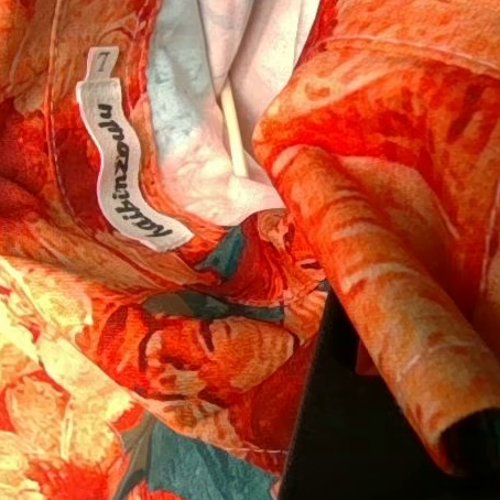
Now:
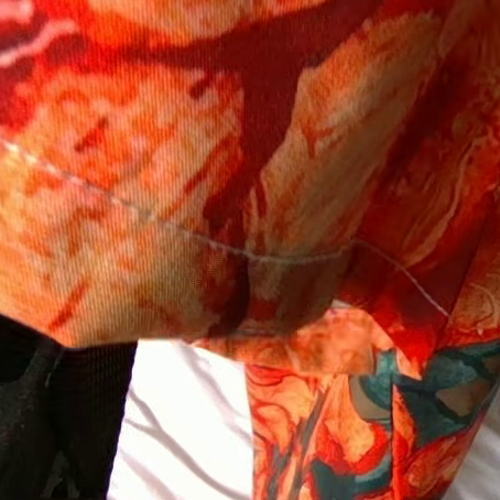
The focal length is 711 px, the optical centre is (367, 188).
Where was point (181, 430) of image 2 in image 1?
out of view
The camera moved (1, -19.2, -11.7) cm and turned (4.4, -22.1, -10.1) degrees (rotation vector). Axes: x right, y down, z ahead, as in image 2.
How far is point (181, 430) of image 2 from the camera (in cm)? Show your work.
Same point in image 1: out of view, so can't triangulate
Depth by eye: about 62.5 cm
